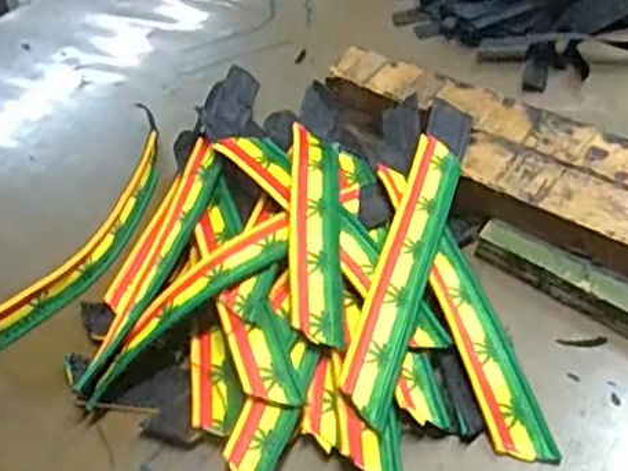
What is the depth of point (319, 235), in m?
0.406
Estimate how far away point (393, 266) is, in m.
0.395
